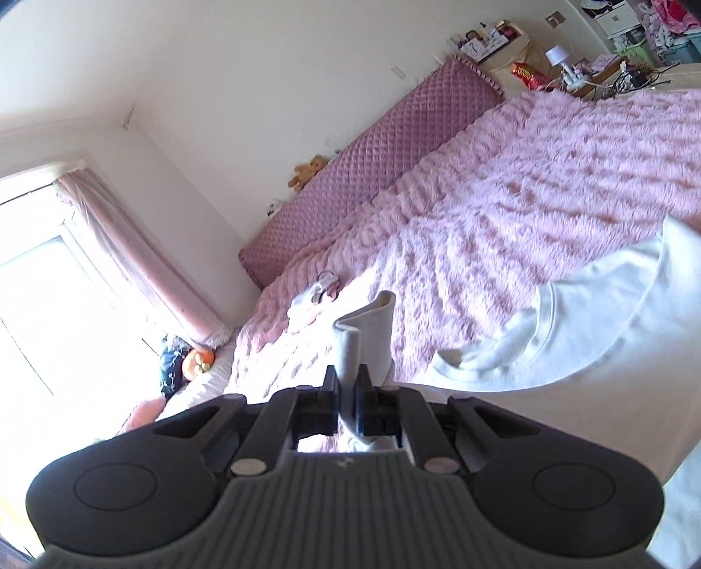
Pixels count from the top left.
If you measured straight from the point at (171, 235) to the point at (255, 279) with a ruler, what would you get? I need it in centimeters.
~69.4 cm

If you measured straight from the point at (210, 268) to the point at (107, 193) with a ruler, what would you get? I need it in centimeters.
~87.3 cm

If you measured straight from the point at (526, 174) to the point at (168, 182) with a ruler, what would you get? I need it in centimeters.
~234.9 cm

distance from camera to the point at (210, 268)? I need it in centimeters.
~202.7 cm

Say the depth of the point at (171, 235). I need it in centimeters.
~187.3 cm

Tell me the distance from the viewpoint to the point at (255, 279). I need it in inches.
~91.1 in

